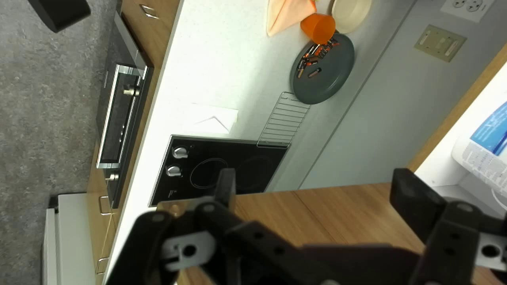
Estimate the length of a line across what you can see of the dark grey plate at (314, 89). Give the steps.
True size ≈ 23.3 cm
Edges: (297, 98), (347, 37)
Size in the image = √((347 - 297)² + (98 - 37)²) = 79 px
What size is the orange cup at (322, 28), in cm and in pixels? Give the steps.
True size ≈ 8.1 cm
Edges: (309, 16), (331, 37)
Size in the image = √((331 - 309)² + (37 - 16)²) = 30 px
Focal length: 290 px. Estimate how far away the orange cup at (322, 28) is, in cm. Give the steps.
Distance = focal length · true size / size in the image = 290 · 8.1 / 30 = 78.3 cm
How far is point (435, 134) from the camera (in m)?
0.498
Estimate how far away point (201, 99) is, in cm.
77.1
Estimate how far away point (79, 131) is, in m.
1.383
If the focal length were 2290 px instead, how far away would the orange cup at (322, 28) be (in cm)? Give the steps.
Distance = focal length · true size / size in the image = 2290 · 8.1 / 30 = 618.3 cm
